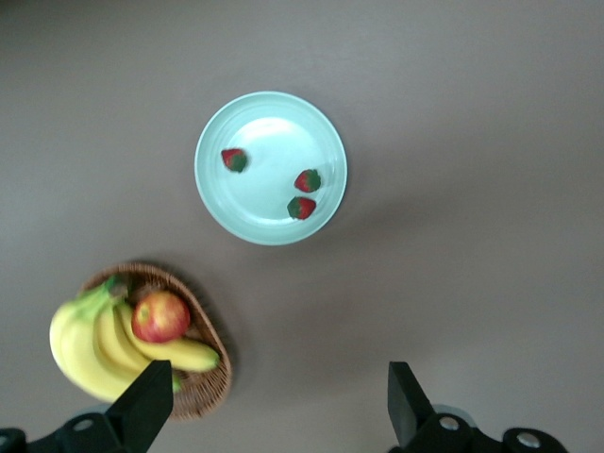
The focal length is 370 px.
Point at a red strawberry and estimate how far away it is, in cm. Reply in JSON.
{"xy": [300, 207], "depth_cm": 48.3}
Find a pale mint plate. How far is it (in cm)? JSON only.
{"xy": [286, 137], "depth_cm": 48.0}
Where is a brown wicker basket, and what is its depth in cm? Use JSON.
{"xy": [204, 391], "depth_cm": 59.5}
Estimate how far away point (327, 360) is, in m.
0.580
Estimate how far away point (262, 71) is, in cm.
46.3
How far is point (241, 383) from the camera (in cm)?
60.3
